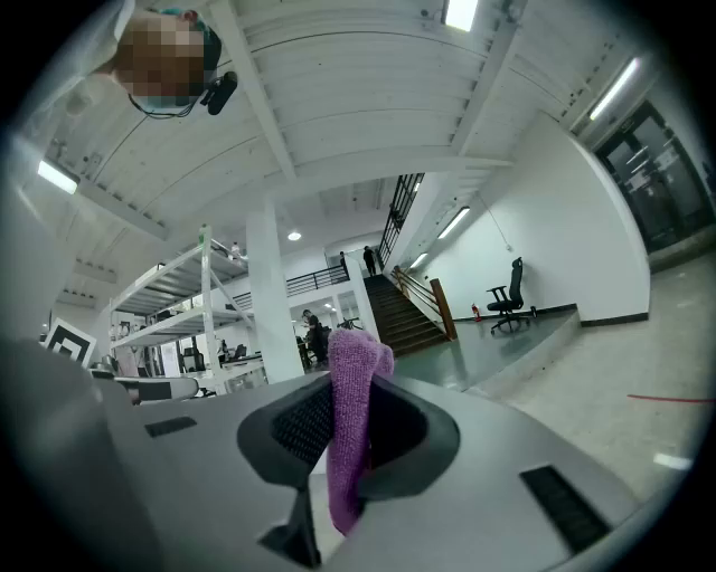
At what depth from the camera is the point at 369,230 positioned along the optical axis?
7.336 meters

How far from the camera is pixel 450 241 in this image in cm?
395.8

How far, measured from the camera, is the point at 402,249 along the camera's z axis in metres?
4.245

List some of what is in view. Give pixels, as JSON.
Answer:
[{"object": "purple cloth", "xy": [356, 447]}]

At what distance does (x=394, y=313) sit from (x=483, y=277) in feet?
7.567

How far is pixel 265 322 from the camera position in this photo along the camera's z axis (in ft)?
3.918

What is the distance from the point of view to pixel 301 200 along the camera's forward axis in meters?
5.627

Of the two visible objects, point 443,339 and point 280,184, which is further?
point 443,339

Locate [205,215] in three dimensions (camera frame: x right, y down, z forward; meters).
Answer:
(-1.732, -0.860, 1.469)

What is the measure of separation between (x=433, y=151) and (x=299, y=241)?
6.560m

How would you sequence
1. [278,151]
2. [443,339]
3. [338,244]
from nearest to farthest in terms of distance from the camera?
[278,151] < [443,339] < [338,244]

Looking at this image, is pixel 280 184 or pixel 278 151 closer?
pixel 278 151

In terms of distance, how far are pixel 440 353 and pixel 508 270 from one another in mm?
2042

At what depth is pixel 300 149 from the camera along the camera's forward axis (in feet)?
4.350

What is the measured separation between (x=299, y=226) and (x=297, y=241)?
27.76 inches

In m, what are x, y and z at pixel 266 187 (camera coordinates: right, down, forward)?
(-0.913, -1.061, 1.471)

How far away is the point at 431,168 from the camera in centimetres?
165.4

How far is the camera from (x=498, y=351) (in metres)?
1.598
